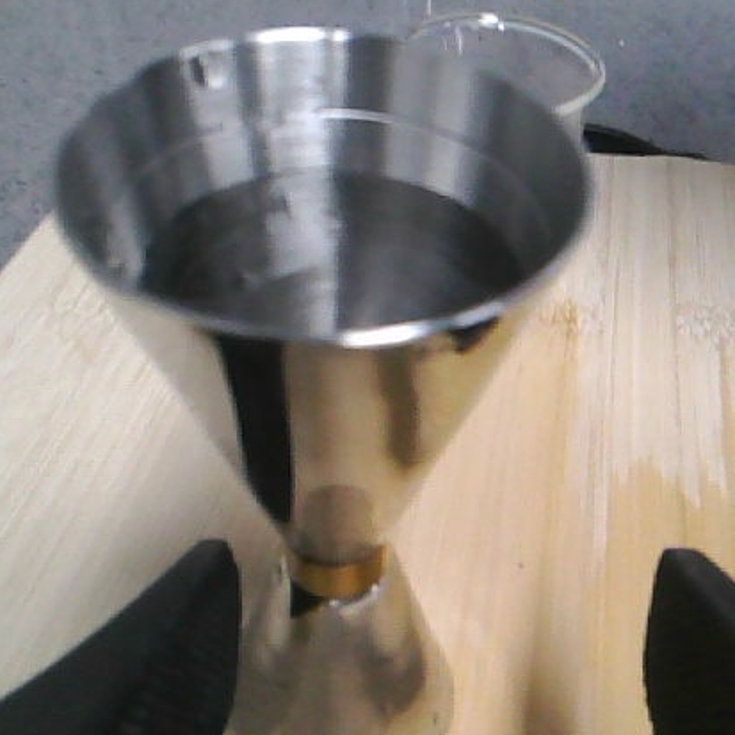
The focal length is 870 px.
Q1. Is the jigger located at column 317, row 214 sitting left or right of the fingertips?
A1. left

